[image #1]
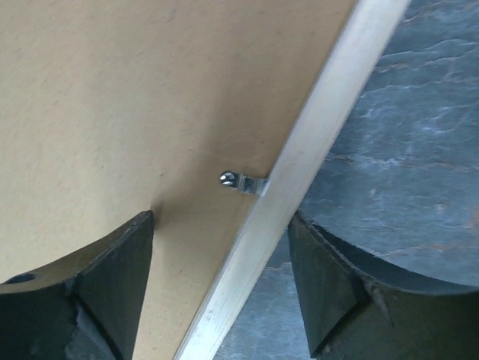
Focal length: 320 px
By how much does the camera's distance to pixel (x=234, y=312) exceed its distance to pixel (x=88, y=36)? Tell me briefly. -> 3.4 cm farther.
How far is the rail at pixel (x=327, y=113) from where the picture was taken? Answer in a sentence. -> The depth is 14.5 cm.
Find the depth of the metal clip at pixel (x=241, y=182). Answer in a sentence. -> The camera is 15.5 cm from the metal clip at pixel (x=241, y=182).
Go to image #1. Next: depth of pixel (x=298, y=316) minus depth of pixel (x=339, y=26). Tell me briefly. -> Approximately 3.9 cm.
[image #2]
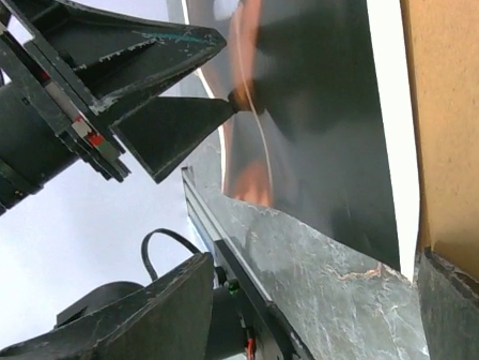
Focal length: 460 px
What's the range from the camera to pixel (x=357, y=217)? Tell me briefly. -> About 19.1 cm from the camera.
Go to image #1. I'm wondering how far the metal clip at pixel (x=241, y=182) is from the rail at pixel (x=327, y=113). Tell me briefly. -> Around 5.0 cm.
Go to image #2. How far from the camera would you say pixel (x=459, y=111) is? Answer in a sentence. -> The depth is 11.9 cm.
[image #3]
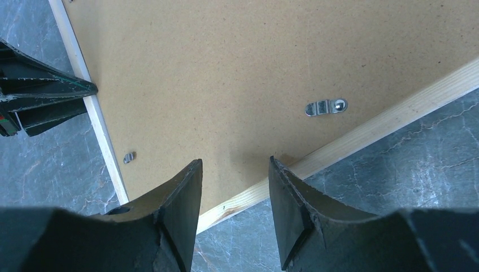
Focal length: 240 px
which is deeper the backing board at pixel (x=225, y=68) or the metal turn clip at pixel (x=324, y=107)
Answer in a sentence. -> My answer is the backing board.
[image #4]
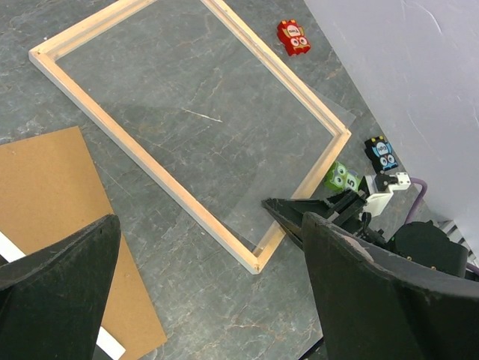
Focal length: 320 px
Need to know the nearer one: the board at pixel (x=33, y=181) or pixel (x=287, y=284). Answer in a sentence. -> The board at pixel (x=33, y=181) is closer.
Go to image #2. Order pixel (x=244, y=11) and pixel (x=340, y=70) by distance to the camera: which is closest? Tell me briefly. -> Pixel (x=340, y=70), by the look of it.
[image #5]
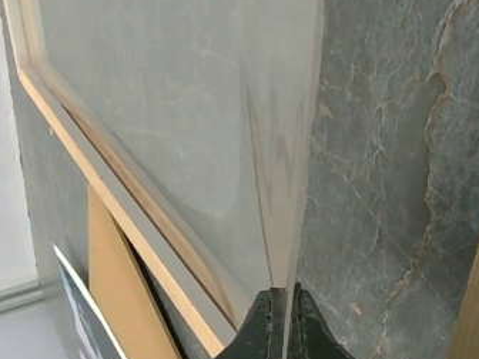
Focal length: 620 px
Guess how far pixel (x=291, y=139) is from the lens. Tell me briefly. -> Close to 18.5 cm.
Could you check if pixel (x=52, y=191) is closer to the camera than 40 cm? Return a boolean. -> False
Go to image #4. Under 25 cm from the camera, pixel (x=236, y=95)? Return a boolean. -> False
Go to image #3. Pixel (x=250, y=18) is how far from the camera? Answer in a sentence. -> The depth is 17.2 cm.
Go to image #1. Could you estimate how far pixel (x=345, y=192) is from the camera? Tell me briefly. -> 15.6 cm from the camera.
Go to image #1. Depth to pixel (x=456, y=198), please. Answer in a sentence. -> Pixel (x=456, y=198) sits about 15.5 cm away.
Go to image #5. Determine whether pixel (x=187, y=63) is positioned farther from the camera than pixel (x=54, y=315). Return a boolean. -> False
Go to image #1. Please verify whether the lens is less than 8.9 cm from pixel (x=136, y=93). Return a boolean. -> False
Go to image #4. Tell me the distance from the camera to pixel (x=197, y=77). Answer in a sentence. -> The depth is 53.4 cm.
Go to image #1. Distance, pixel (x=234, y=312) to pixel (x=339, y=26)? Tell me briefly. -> Around 14.6 cm, point to point.
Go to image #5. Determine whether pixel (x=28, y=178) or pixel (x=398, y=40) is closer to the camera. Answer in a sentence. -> The nearer one is pixel (x=398, y=40).
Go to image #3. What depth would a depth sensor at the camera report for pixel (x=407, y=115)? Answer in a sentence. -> That's 12.6 cm.
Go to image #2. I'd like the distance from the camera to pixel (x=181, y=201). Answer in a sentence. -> I'd estimate 71.3 cm.
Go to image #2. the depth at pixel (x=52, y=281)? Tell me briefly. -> Approximately 69.0 cm.
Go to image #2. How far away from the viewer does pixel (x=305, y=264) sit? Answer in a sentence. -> The camera is 27.2 cm from pixel (x=305, y=264).
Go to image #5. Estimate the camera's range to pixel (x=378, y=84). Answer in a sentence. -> It's 14.5 cm away.
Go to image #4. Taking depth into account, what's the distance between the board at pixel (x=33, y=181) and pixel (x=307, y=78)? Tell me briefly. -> Estimated: 51.4 cm.
